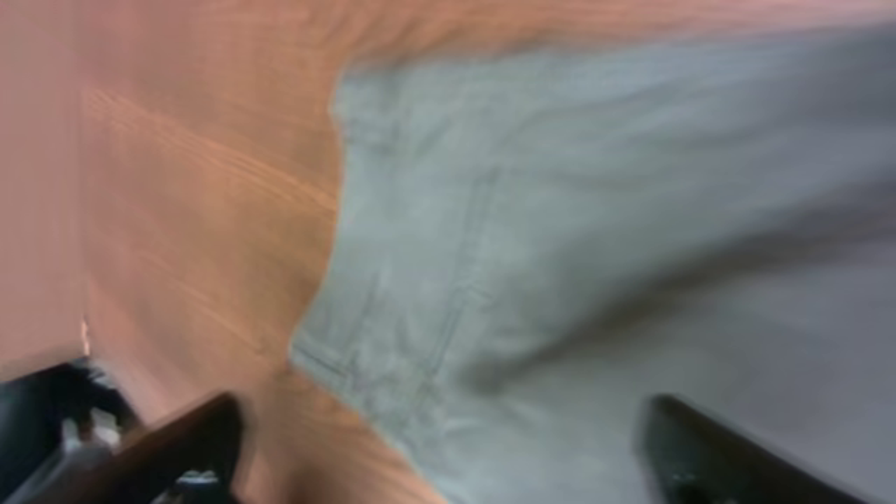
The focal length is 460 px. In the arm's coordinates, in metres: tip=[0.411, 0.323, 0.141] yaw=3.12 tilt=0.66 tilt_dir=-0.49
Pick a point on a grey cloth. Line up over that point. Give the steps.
Grey cloth: at (618, 230)
Going straight down, the gripper lands at: (623, 285)
Error right in the picture ~ -0.004 m
Error up in the picture ~ 0.026 m
Picture right, in the arm's axes = (cos(yaw), sin(yaw)) = (cos(3.12), sin(3.12)) = (-1.000, 0.022)
Picture up, in the arm's axes = (-sin(yaw), cos(yaw)) = (-0.022, -1.000)
Move = error right * picture right + error up * picture up = -0.004 * (-1.000, 0.022) + 0.026 * (-0.022, -1.000) = (0.003, -0.026) m
New position = tip + move = (0.411, 0.323) + (0.003, -0.026) = (0.414, 0.297) m
Distance to move = sqrt(0.003**2 + (-0.026)**2) = 0.026 m
Already lined up (within 0.02 m)? 0.026 >= 0.02, so no
